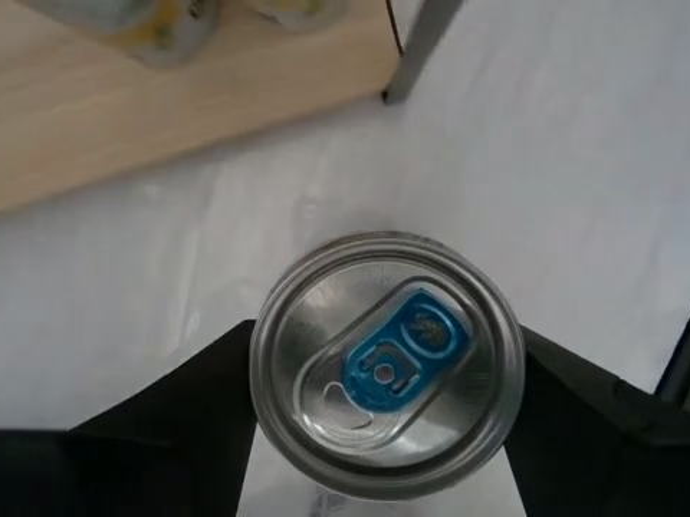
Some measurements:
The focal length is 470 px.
Which lies at a shorter distance from the camera: the spot at 160,262 or the spot at 367,23?
spot at 367,23
In terms of depth, which comes first from the camera: the spot at 597,300 or the spot at 213,466?
spot at 213,466
Quick one: the spot at 342,46 or the spot at 236,196, which is farther out from the camera?
spot at 236,196
distance the spot at 236,196 and the spot at 552,247
Use centimeters. No need to be exact. Digits only.
18
Find the depth of the spot at 552,247. Use centimeters. No need to be exact. Digits only.
26
dist the spot at 342,46 to the spot at 213,466? Use centimeters. No need to be exact. Digits only.
19
